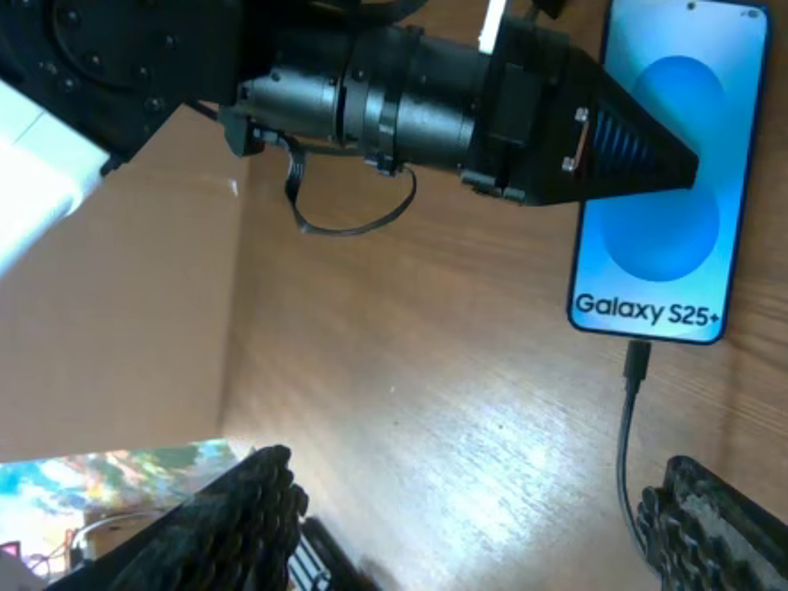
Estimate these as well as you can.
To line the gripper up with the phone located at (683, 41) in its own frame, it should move 3.7 inches right and 2.2 inches up.
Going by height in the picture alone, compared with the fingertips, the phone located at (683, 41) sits higher.
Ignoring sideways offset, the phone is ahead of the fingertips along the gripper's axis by 8.6 inches.
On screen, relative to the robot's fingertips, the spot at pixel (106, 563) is lower.
